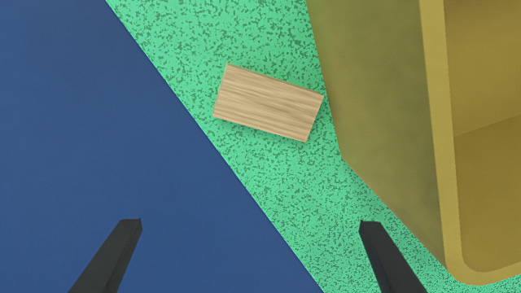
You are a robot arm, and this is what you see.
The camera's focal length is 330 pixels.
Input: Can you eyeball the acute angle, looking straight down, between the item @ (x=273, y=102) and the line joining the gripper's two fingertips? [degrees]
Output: 17
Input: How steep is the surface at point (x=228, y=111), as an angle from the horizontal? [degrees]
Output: 0
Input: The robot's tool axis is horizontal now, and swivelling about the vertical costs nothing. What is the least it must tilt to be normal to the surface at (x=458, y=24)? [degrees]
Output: 90
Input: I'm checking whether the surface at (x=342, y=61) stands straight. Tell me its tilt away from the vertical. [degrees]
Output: 0
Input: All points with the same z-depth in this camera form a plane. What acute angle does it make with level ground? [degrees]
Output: 23
